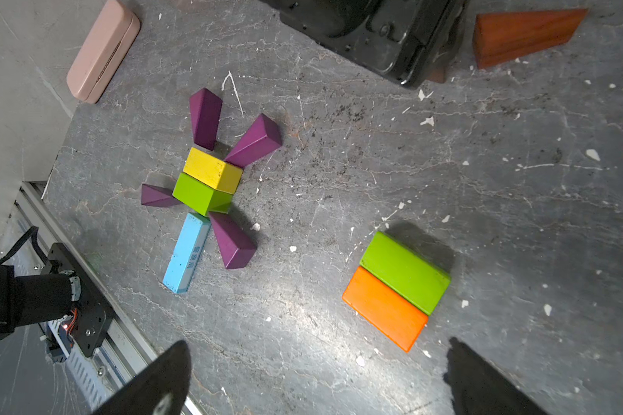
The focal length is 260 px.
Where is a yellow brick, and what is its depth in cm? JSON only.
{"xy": [212, 171], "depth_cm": 28.1}
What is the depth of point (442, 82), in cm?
22.3
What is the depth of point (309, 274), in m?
0.25
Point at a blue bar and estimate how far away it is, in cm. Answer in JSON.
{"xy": [187, 253], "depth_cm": 30.1}
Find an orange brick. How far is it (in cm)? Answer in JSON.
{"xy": [383, 308], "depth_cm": 19.3}
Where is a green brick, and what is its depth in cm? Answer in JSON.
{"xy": [201, 194], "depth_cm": 28.3}
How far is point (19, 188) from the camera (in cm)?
53.7
